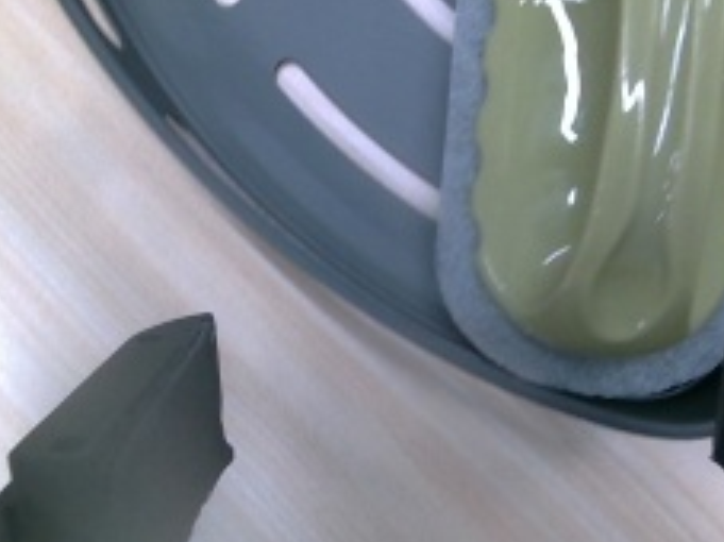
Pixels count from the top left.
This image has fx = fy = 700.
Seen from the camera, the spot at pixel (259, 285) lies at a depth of nineteen centimetres.
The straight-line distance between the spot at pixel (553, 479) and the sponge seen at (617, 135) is ten centimetres.
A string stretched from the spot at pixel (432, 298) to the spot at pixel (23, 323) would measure twelve centimetres.
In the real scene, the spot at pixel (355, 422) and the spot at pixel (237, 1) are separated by twelve centimetres, point to point.
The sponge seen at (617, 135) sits fourteen centimetres from the camera.
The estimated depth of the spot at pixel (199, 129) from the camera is nineteen centimetres.
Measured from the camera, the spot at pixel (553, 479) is nineteen centimetres away.
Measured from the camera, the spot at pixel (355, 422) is nineteen centimetres away.
